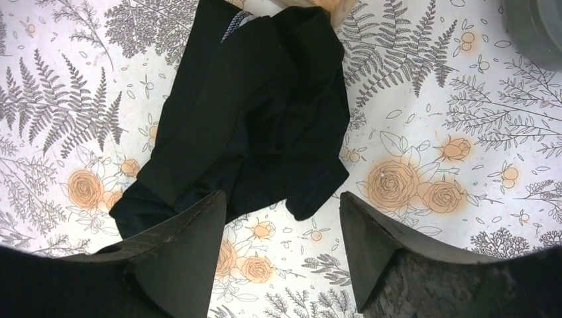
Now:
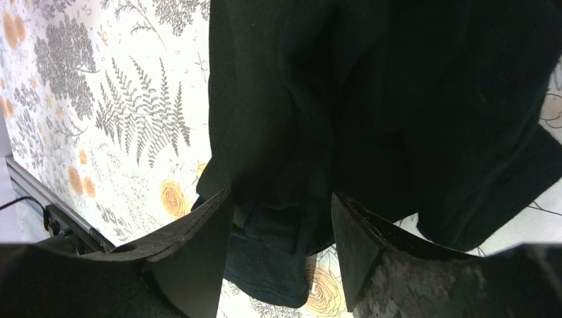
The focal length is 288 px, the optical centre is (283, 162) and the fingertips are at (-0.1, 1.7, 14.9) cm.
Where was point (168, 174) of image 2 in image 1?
[84, 165]
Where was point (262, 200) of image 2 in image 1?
[193, 186]
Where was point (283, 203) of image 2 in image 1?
[211, 189]
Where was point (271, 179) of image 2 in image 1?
[203, 174]
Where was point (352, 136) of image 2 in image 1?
[257, 154]
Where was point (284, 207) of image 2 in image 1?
[211, 191]
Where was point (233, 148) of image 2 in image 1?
[179, 151]
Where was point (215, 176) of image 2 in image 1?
[155, 170]
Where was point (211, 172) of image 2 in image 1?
[151, 167]
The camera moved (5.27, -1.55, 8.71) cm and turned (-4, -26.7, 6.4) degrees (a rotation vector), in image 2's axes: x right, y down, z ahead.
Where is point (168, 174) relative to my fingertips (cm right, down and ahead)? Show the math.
Match in image 1: (84, 165)
Lens distortion: small
Without the rotation = (84, 165) rotated by (4, 26.7, -6.4) degrees = (243, 157)
Parallax in x = 243 − 168 = 75 px
Pixels from centre = 243 − 283 = -40 px
Depth = (focal length × move right − pixels from centre × move ahead) ÷ parallax = (288 × 5.27 − (-40) × 8.71) ÷ 75 = (1517.76 − (-348.4)) ÷ 75 = 1866.16 ÷ 75 = 24.9 cm
Right of the camera = (x − centre x) × depth ÷ focal length = (168 − 283) × 24.9 ÷ 288 = -9.9 cm
Down from the camera = (y − centre y) × depth ÷ focal length = (174 − 162) × 24.9 ÷ 288 = 1.0 cm
Offset = (right, down, depth) − fingertips = (-9.9, 1.0, 24.9) − (-0.1, 1.7, 14.9) = (-9.8, -0.7, 10.0) cm
Is that point where the fingertips would close? no
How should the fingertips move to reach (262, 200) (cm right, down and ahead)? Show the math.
Match in image 1: (193, 186)
Lens distortion: small
Without the rotation = (193, 186) rotated by (4, 26.7, -6.4) degrees = (332, 167)
Parallax in x = 332 − 262 = 70 px
Pixels from centre = 332 − 283 = 49 px
Depth = (focal length × move right − pixels from centre × move ahead) ÷ parallax = (288 × 5.27 − 49 × 8.71) ÷ 70 = (1517.76 − 426.79) ÷ 70 = 1090.97 ÷ 70 = 15.6 cm
Right of the camera = (x − centre x) × depth ÷ focal length = (262 − 283) × 15.6 ÷ 288 = -1.1 cm
Down from the camera = (y − centre y) × depth ÷ focal length = (200 − 162) × 15.6 ÷ 288 = 2.1 cm
Offset = (right, down, depth) − fingertips = (-1.1, 2.1, 15.6) − (-0.1, 1.7, 14.9) = (-1.0, 0.4, 0.7) cm
Is that point where the fingertips would close? yes
